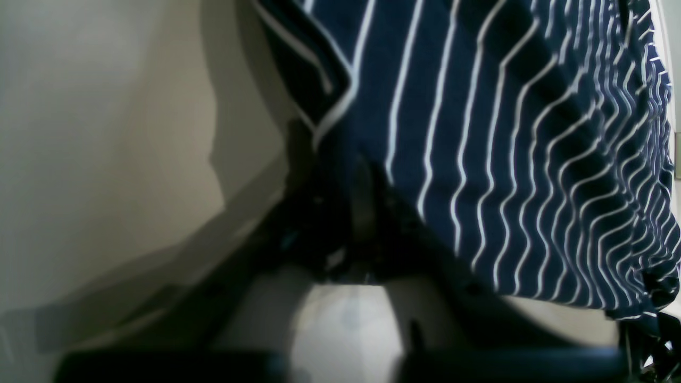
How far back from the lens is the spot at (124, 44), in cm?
Its depth is about 7.3 cm.
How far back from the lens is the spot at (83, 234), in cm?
Its depth is about 7.4 cm.
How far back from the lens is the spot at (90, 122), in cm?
Its depth is about 7.1 cm.
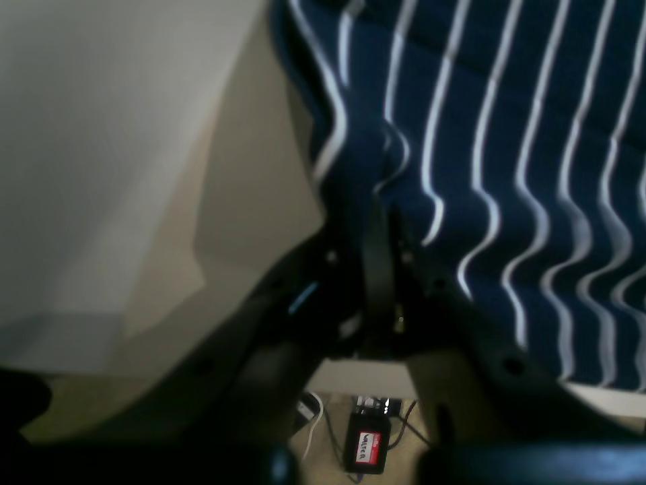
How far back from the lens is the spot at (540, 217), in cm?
Its depth is about 14.9 cm.
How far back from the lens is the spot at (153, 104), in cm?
Its depth is about 15.0 cm.
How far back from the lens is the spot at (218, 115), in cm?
Its depth is about 15.2 cm.
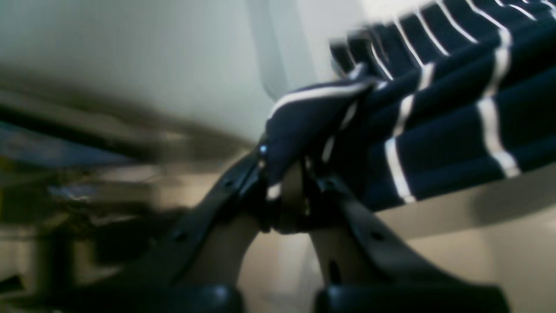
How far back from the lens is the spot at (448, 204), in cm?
Its depth is about 28.5 cm.
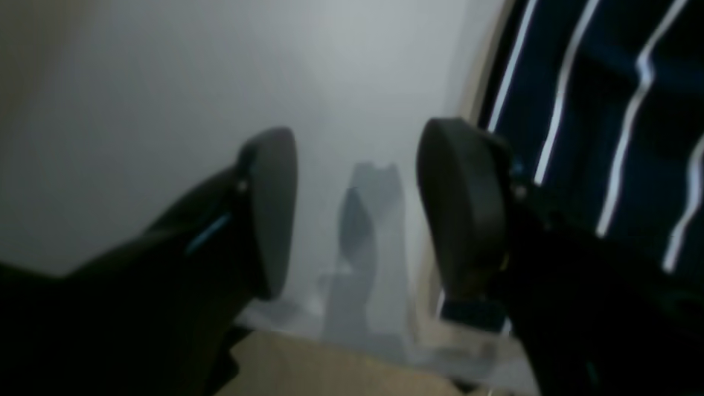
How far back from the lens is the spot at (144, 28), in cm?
Its depth is about 17.7 cm.
